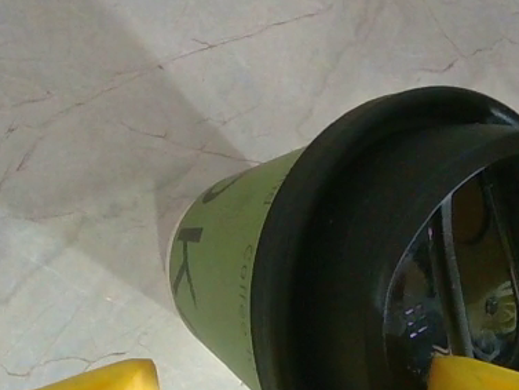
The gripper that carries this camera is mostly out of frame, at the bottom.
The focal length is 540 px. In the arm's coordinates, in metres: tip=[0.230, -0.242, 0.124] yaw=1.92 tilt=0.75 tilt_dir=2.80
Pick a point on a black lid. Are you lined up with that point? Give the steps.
Black lid: pixel (405, 292)
Where the gripper would land, going straight down: (287, 386)
Error right in the image ≈ 0.019 m
Error up in the image ≈ 0.015 m
Image right, in the arm's axes = (cos(yaw), sin(yaw)) = (cos(1.92), sin(1.92)) = (-0.342, 0.940)
Image up, in the arm's axes = (-sin(yaw), cos(yaw)) = (-0.940, -0.342)
Move = error right × image right + error up × image up = 0.019 × (-0.342, 0.940) + 0.015 × (-0.940, -0.342) = (-0.021, 0.013) m
New position = tip + move = (0.230, -0.242) + (-0.021, 0.013) = (0.209, -0.229) m
Length of the move = √((-0.021)² + 0.013²) = 0.025 m
Lined up (within 0.02 m)? 0.025 ≥ 0.02, so no
